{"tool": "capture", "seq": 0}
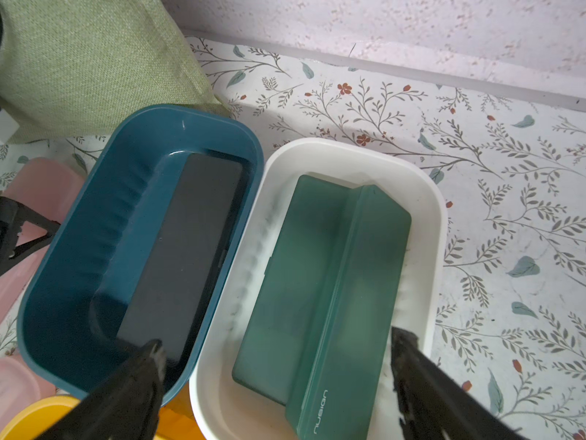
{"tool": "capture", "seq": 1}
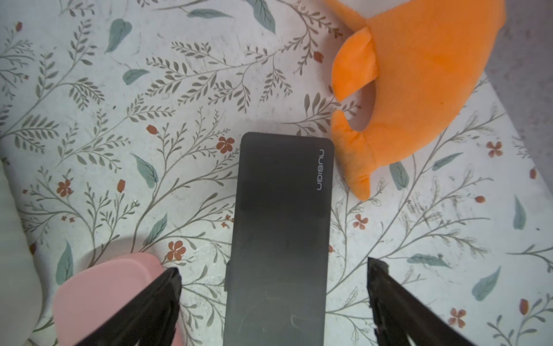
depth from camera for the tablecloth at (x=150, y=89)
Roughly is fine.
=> Approximately 17 centimeters.
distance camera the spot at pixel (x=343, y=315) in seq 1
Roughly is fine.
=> Approximately 16 centimeters.
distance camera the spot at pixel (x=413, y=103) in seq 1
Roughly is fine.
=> Approximately 12 centimeters.
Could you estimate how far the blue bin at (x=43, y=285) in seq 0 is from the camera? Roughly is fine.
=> Approximately 21 centimeters.
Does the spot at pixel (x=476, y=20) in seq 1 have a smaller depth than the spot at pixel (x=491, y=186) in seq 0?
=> Yes.
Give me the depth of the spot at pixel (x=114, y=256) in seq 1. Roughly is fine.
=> Approximately 16 centimeters.
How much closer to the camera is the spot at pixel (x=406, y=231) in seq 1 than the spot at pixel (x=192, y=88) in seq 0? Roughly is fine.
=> 10 centimeters.
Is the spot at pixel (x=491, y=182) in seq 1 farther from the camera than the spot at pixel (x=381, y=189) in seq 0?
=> No.
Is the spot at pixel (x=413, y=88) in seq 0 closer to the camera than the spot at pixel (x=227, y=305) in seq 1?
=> No.
